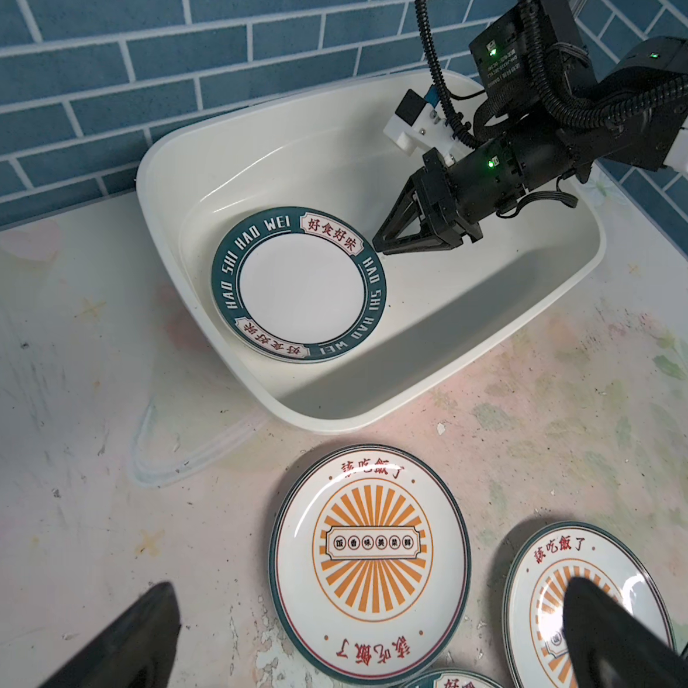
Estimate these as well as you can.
Is the lettered plate at x=300, y=291 located on the left relative to the gripper in this image? Answer: yes
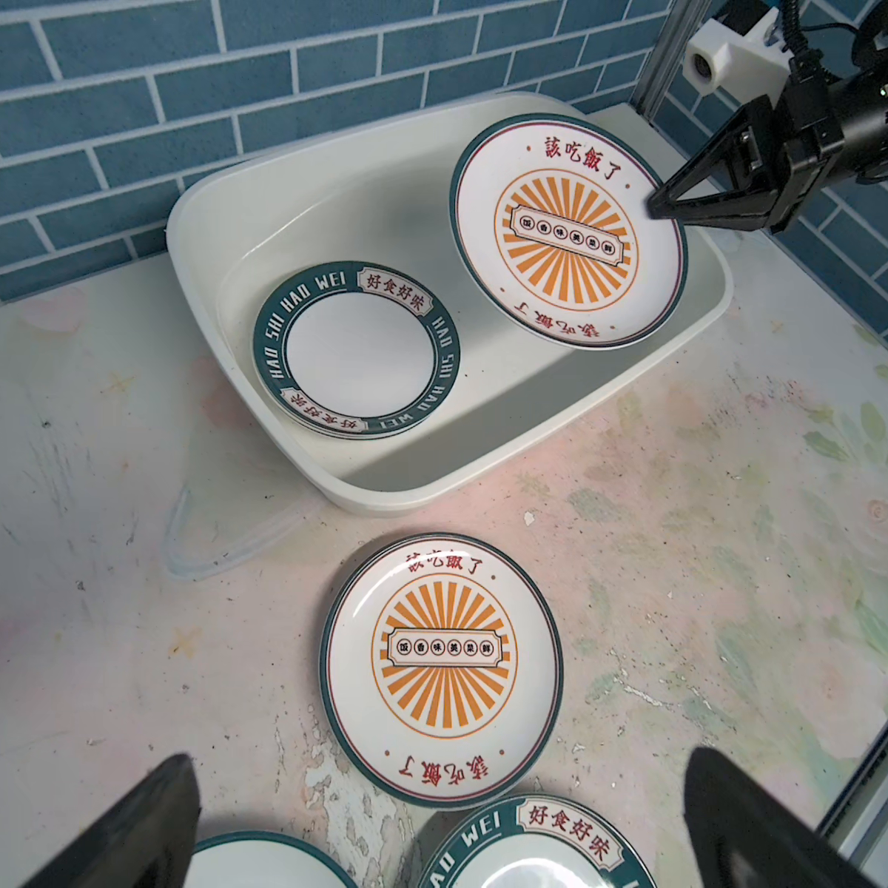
Is the teal-lettered plate at x=357, y=337 located on the left relative to the gripper in this image? Answer: yes
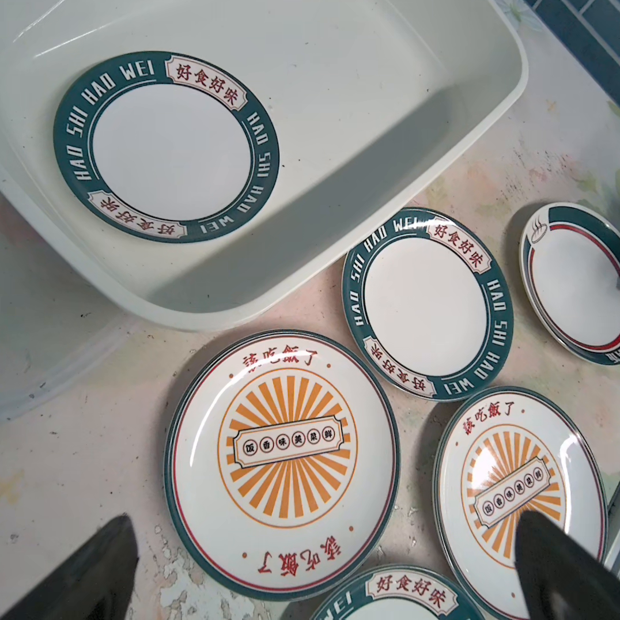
Is the teal-lettered plate at x=425, y=287 located on the left relative to the gripper in this image? Answer: no
